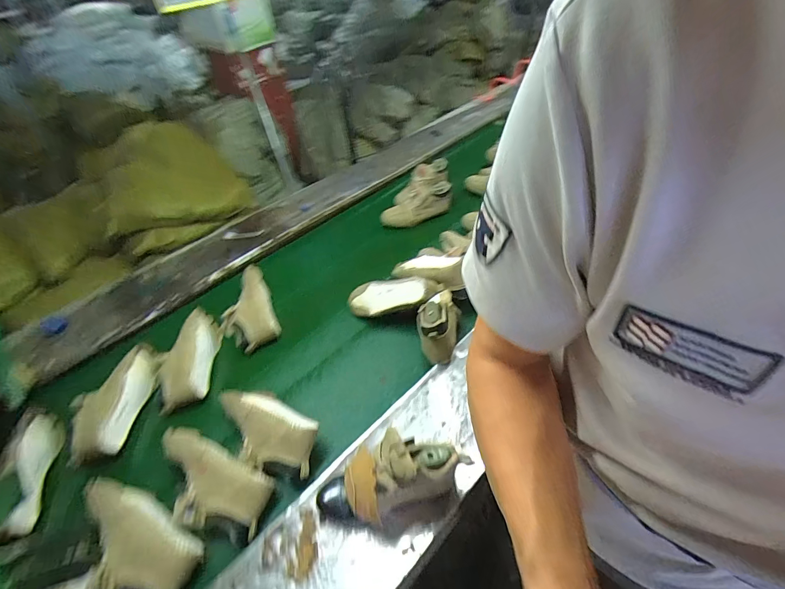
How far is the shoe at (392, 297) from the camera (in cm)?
104.0
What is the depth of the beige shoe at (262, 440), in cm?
82.2
